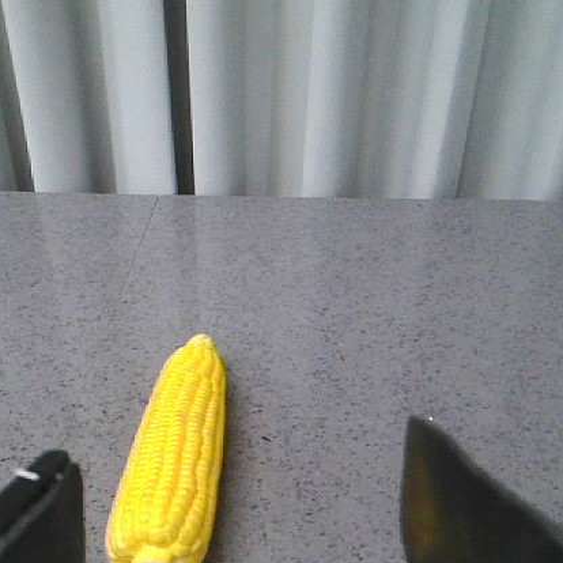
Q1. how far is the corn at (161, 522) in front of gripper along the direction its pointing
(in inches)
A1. 6.0 in.

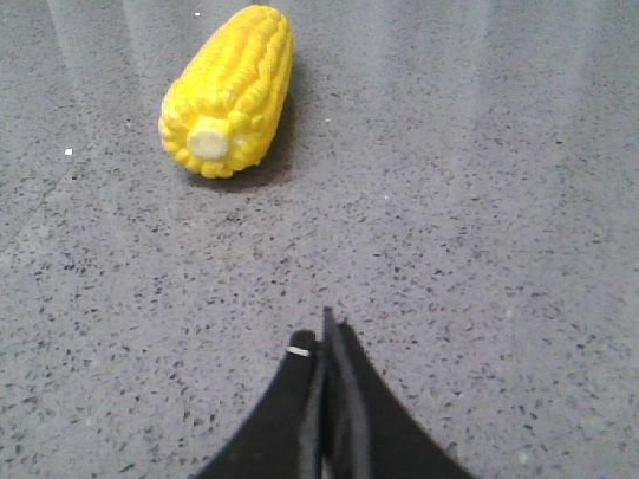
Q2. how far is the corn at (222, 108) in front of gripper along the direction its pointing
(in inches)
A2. 5.5 in.

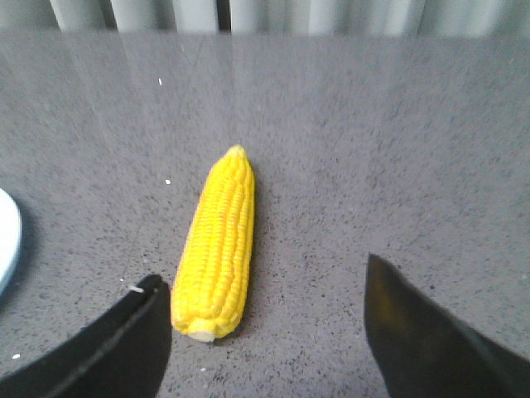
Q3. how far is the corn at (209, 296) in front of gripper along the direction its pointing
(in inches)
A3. 4.7 in.

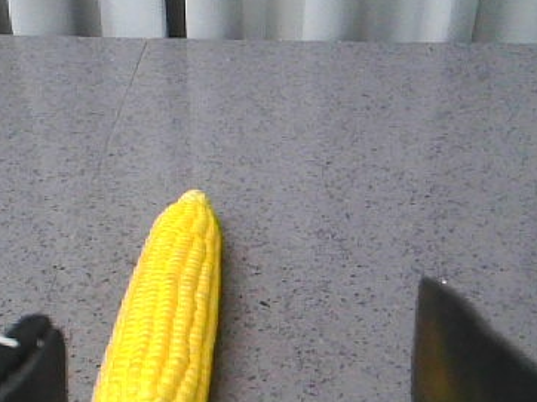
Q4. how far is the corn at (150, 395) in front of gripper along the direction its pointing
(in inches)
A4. 6.0 in.

